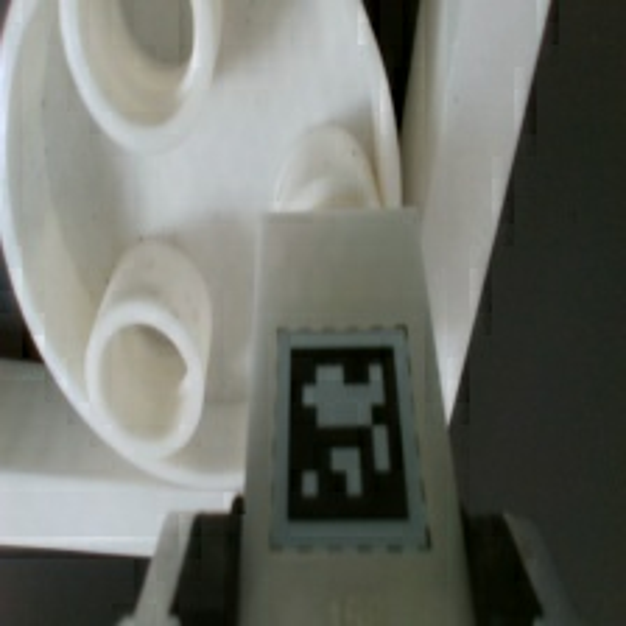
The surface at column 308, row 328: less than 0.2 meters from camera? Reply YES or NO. YES
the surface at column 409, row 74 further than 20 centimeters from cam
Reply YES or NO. NO
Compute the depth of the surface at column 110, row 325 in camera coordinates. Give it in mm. 126 millimeters
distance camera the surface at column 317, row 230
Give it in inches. 3.6 inches
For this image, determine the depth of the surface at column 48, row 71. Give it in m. 0.120 meters
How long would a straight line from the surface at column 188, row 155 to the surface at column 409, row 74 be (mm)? 67 millimeters
